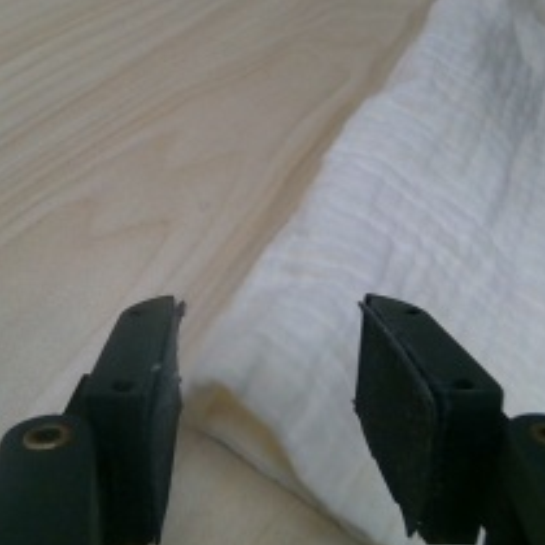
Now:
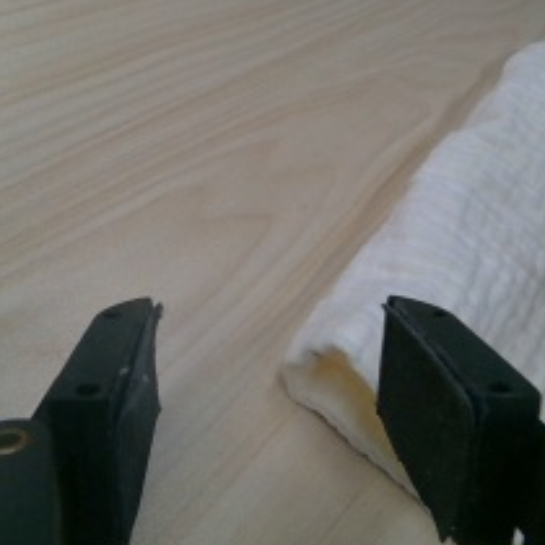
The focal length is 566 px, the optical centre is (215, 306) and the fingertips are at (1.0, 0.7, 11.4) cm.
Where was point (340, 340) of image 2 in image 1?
[220, 374]
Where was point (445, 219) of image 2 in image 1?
[352, 205]
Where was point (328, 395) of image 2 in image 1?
[228, 425]
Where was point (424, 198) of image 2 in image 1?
[331, 183]
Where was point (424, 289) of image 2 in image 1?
[324, 293]
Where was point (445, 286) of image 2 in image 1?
[348, 286]
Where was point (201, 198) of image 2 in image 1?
[89, 212]
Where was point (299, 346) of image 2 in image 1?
[187, 380]
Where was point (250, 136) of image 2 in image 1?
[145, 131]
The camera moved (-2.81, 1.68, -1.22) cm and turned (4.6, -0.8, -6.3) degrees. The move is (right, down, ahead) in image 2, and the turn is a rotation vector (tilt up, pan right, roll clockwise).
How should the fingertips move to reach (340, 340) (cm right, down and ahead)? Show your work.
Match in image 1: (220, 374)
Lens distortion: small
Without the rotation = (220, 374) rotated by (-4.6, 0.8, 6.3) degrees = (218, 421)
Disparity in x = 218 - 340 = -122 px
Pixels from centre = 218 - 215 = 3 px
Depth = (focal length * move right - pixels from centre * move ahead) / disparity = (566 * (-2.81) - 3 * (-1.22)) / (-122) = (-1590.46 - (-3.66)) / (-122) = -1586.8 / (-122) = 13.0 cm
Right of the camera = (x - centre x) * depth / focal length = (340 - 215) * 13.0 / 566 = 2.9 cm
Down from the camera = (y - centre y) * depth / focal length = (340 - 306) * 13.0 / 566 = 0.8 cm
Offset = (right, down, depth) - fingertips = (2.9, 0.8, 13.0) - (1.0, 0.7, 11.4) = (1.9, 0.1, 1.6) cm
Between the fingers? no
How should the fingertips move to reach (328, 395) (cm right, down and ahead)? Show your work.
Match in image 1: (228, 425)
Lens distortion: small
Without the rotation = (228, 425) rotated by (-4.6, 0.8, 6.3) degrees = (220, 474)
Disparity in x = 220 - 328 = -108 px
Pixels from centre = 220 - 215 = 5 px
Depth = (focal length * move right - pixels from centre * move ahead) / disparity = (566 * (-2.81) - 5 * (-1.22)) / (-108) = (-1590.46 - (-6.1)) / (-108) = -1584.36 / (-108) = 14.7 cm
Right of the camera = (x - centre x) * depth / focal length = (328 - 215) * 14.7 / 566 = 2.9 cm
Down from the camera = (y - centre y) * depth / focal length = (395 - 306) * 14.7 / 566 = 2.3 cm
Offset = (right, down, depth) - fingertips = (2.9, 2.3, 14.7) - (1.0, 0.7, 11.4) = (1.9, 1.6, 3.3) cm
Between the fingers? no
